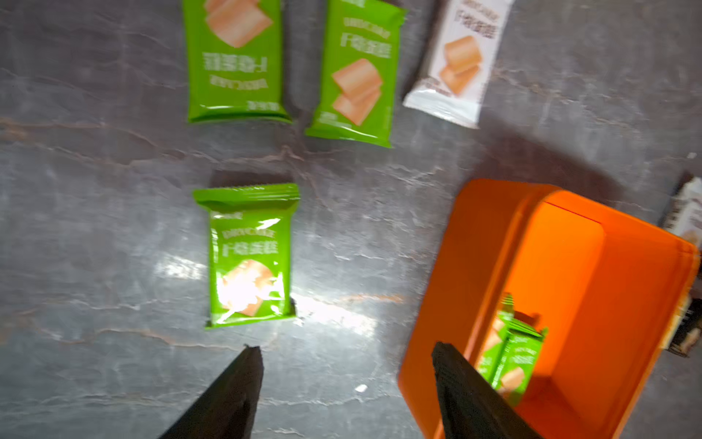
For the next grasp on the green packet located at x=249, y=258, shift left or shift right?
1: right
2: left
2: left
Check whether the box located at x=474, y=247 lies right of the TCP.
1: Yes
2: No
1: Yes
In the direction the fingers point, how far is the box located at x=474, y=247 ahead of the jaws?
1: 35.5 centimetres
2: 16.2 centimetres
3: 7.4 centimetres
3: 7.4 centimetres
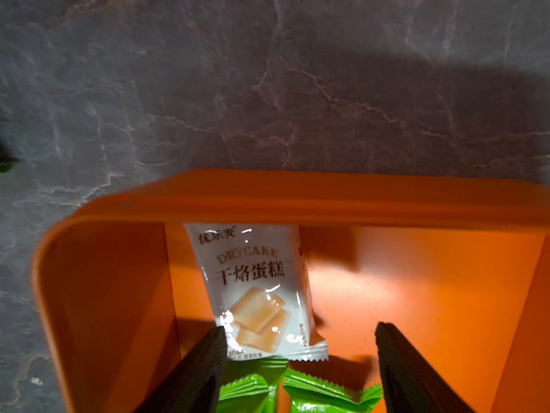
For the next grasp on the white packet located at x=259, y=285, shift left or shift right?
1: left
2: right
1: left
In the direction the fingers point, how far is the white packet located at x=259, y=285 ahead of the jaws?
1.3 centimetres.
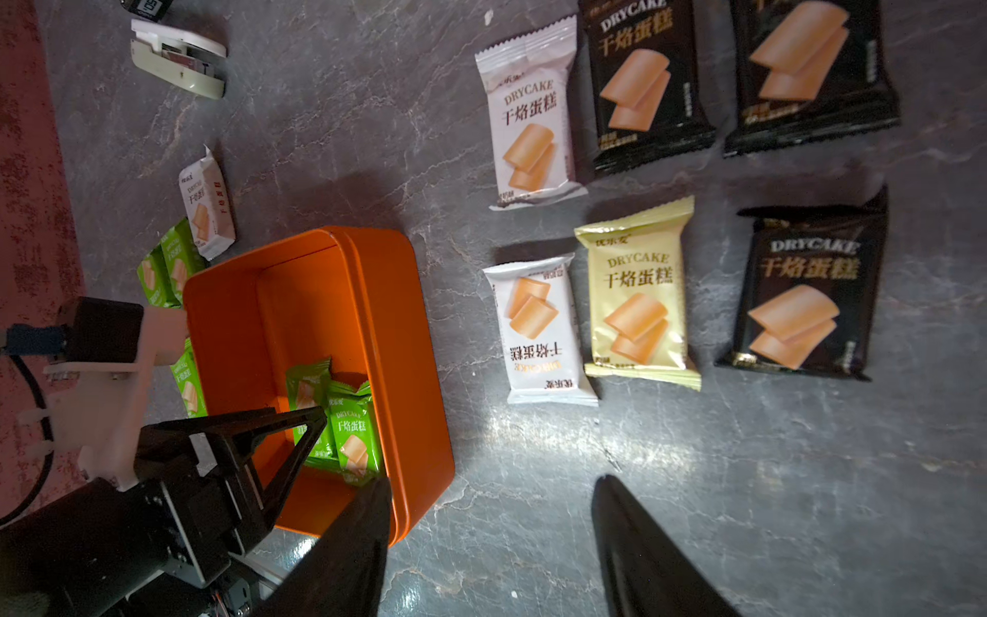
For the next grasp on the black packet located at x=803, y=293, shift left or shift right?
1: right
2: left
1: right
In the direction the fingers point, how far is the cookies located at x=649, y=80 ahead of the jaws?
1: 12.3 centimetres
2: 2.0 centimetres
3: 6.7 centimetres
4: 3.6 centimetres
1: 12.3 centimetres
